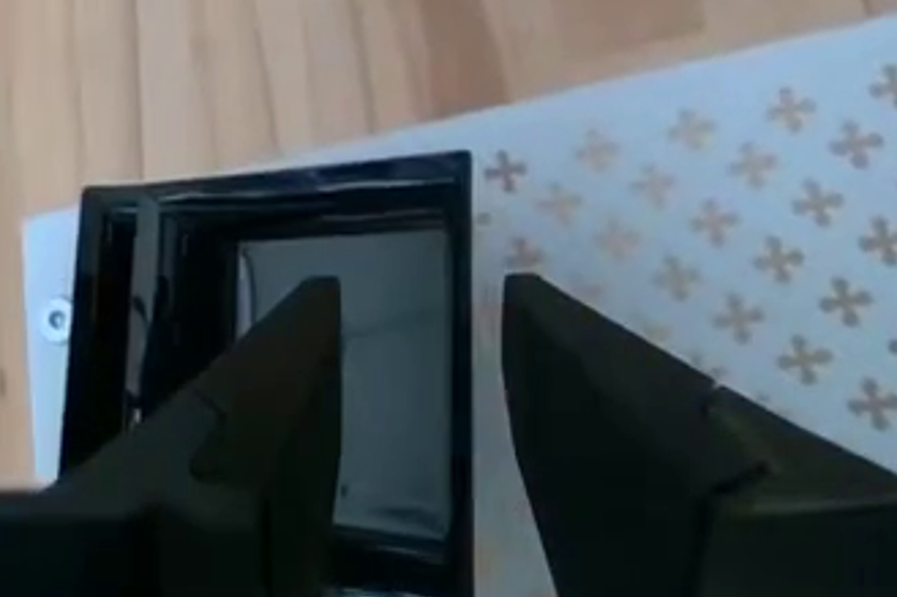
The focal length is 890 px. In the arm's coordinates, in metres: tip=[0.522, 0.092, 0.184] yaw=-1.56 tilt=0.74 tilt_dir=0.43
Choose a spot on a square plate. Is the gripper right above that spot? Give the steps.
Square plate: at (399, 385)
Where the gripper would land: (467, 342)
Error right in the image: about -0.011 m
Error up in the image: about -0.006 m
Image right, in the arm's axes = (cos(yaw), sin(yaw)) = (cos(-1.56), sin(-1.56)) = (0.011, -1.000)
Image up, in the arm's axes = (-sin(yaw), cos(yaw)) = (1.000, 0.011)
Move = error right * image right + error up * image up = -0.011 * (0.011, -1.000) + (-0.006) * (1.000, 0.011) = (-0.006, 0.011) m
Target = tip + move = (0.522, 0.092) + (-0.006, 0.011) = (0.516, 0.103) m
Distance to move = sqrt((-0.006)^2 + 0.011^2) = 0.013 m
Lined up (within 0.02 m)? 0.013 < 0.02, so yes
